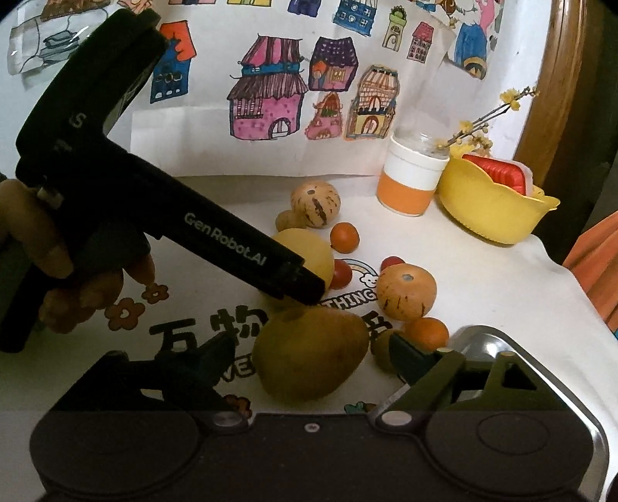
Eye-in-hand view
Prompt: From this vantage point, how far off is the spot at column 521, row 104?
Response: about 37 centimeters

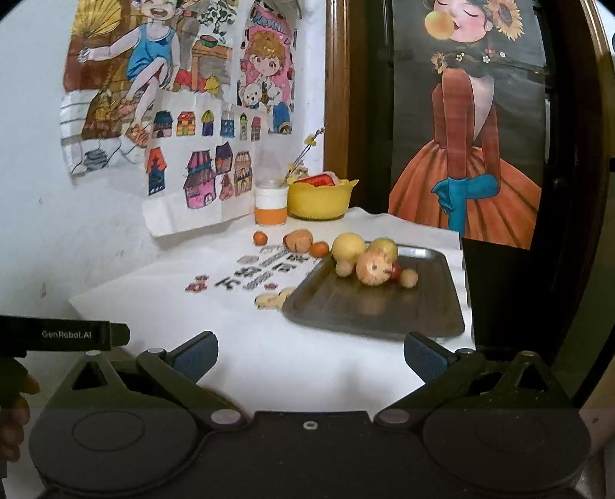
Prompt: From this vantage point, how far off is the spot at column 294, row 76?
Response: about 74 centimeters

